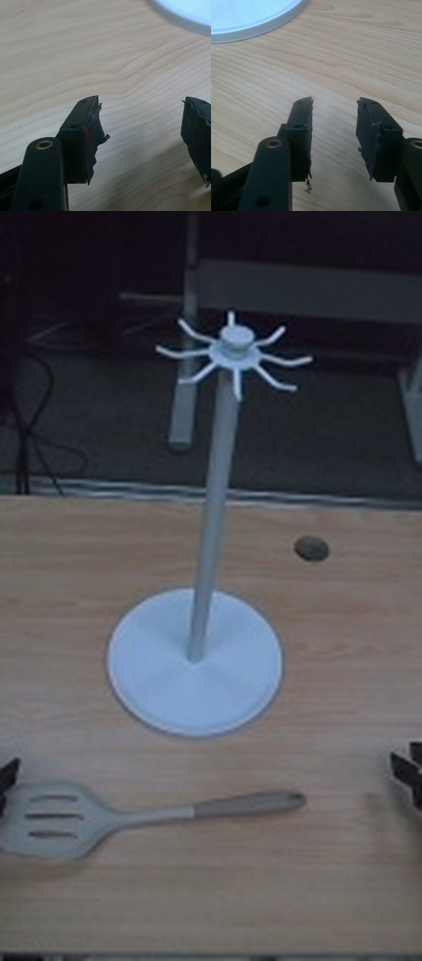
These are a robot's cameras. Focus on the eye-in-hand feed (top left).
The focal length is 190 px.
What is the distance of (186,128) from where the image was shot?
0.312 feet

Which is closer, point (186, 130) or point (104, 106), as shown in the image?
point (186, 130)

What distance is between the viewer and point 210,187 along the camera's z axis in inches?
4.77

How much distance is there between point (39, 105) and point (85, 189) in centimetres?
8.3

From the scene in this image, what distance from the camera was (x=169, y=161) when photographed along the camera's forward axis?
134 mm

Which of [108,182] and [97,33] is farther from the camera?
[97,33]

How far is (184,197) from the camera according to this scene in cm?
12.0

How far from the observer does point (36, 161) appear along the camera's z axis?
0.064 m

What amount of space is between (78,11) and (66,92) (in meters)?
0.129

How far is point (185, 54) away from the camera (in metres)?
0.188

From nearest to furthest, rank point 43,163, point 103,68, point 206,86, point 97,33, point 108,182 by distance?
point 43,163
point 108,182
point 206,86
point 103,68
point 97,33

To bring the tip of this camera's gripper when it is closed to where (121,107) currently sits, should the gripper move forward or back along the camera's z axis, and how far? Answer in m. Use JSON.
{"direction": "forward", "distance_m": 0.051}

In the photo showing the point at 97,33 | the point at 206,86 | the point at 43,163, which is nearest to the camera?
the point at 43,163

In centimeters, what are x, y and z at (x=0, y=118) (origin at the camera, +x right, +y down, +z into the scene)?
(-8.9, 1.1, 17.1)

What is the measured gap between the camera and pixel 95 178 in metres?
0.134

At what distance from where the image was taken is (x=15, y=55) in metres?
0.212

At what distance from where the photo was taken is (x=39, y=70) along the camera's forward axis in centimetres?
19.6

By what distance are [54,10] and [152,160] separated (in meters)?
0.223

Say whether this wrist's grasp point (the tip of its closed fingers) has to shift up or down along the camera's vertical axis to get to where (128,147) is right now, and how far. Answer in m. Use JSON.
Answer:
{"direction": "down", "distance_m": 0.024}

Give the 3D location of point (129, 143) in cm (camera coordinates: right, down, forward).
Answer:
(1.9, 2.9, 14.5)

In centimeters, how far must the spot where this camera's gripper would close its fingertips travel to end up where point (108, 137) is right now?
4.2

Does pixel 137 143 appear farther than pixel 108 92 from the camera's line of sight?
No

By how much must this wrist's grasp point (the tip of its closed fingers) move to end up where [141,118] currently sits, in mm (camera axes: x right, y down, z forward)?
(9, 3, 43)

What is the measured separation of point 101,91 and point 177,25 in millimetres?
123

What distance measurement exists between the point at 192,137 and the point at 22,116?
0.451ft

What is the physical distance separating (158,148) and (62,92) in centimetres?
9.8

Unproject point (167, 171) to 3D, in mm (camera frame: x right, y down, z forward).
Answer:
(44, 46, 131)
